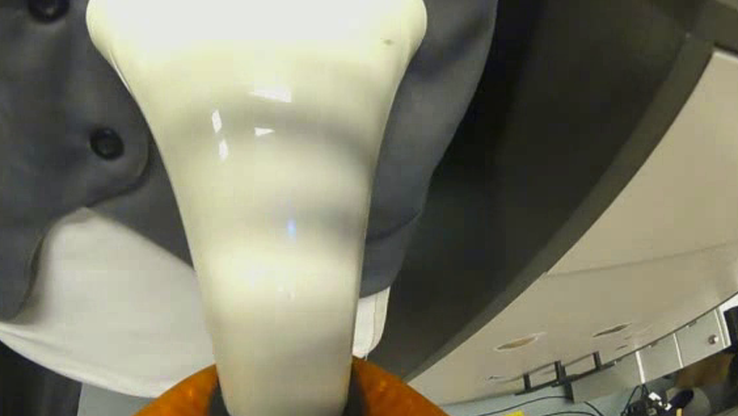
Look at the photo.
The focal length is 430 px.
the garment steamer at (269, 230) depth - 4.1 inches
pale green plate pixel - no pale green plate in this image
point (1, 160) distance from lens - 5.9 inches
